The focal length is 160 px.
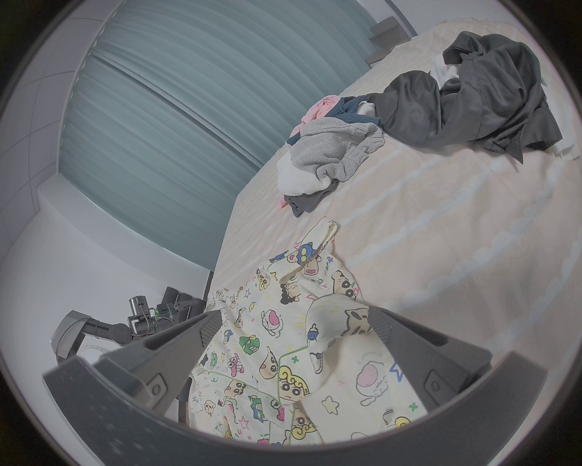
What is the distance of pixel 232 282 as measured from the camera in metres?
0.472

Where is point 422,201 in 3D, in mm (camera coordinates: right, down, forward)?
(174, -42, 167)

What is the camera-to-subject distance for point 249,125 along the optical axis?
1.095 m

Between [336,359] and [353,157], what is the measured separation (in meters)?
0.345

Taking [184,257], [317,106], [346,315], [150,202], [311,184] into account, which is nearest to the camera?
[346,315]

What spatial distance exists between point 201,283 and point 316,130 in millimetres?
2207

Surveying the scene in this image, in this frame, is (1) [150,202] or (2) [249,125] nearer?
(2) [249,125]

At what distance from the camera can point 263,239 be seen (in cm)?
45.1

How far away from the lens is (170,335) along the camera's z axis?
0.049 metres

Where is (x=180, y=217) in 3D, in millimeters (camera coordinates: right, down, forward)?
(-1243, -173, 1544)

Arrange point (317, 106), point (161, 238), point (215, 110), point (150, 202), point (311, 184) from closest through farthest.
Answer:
1. point (311, 184)
2. point (317, 106)
3. point (215, 110)
4. point (150, 202)
5. point (161, 238)

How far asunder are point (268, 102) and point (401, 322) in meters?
1.444

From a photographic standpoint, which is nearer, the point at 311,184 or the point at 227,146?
the point at 311,184

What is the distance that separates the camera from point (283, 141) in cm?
122.8

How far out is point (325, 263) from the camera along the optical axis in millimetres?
221

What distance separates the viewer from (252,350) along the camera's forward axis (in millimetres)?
234

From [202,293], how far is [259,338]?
2009 mm

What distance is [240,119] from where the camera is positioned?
1.053 metres

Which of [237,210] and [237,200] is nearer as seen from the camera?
[237,210]

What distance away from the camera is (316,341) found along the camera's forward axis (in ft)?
0.427

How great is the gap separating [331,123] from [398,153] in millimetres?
156

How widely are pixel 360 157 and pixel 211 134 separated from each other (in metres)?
1.306

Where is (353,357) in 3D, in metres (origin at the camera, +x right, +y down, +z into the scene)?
(0.070, 0.138, 0.139)
